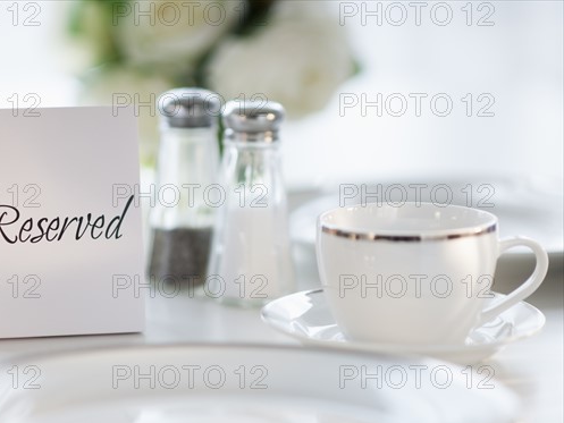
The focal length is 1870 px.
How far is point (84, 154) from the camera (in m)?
1.022
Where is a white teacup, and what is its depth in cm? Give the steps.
Location: (414, 271)
Edges: (319, 267), (544, 276)
Apparent size = √((544 - 319)² + (276 - 267)²) = 225 px
Actual size ≈ 11.5 cm
Depth = focal length · actual size / apparent size = 1870 · 11.5 / 225 = 95.6 cm
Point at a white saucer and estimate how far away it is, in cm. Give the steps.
Location: (325, 330)
Edges: (261, 316), (536, 332)
Apparent size = √((536 - 261)² + (332 - 316)²) = 275 px
Actual size ≈ 14.5 cm
Depth = focal length · actual size / apparent size = 1870 · 14.5 / 275 = 98.6 cm
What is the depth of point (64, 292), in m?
1.014
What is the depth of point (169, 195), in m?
1.117
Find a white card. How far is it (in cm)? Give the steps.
Location: (45, 222)
Edges: (39, 336), (50, 109)
Apparent size = √((50 - 39)² + (336 - 109)²) = 227 px
Actual size ≈ 12.3 cm
Depth = focal length · actual size / apparent size = 1870 · 12.3 / 227 = 101.3 cm
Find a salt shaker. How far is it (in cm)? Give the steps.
Location: (251, 210)
Edges: (249, 305), (253, 103)
Apparent size = √((253 - 249)² + (305 - 103)²) = 202 px
Actual size ≈ 11.6 cm
Depth = focal length · actual size / apparent size = 1870 · 11.6 / 202 = 107.4 cm
